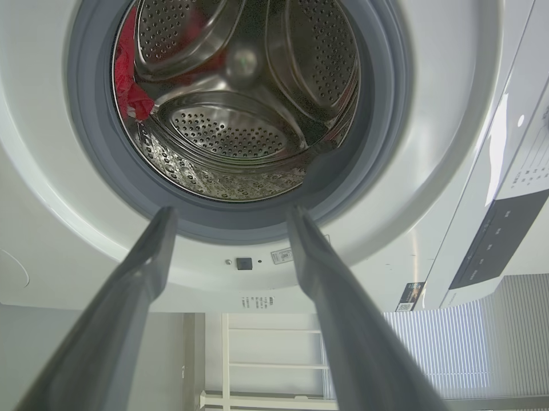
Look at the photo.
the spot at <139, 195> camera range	33.4 centimeters.
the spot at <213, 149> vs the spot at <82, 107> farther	The spot at <213, 149>.
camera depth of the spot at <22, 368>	50.5 centimeters.
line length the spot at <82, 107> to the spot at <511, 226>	52.9 centimeters.
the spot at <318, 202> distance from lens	36.0 centimeters.
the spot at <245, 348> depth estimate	256.5 centimeters.
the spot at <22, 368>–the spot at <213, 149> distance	64.1 centimeters.
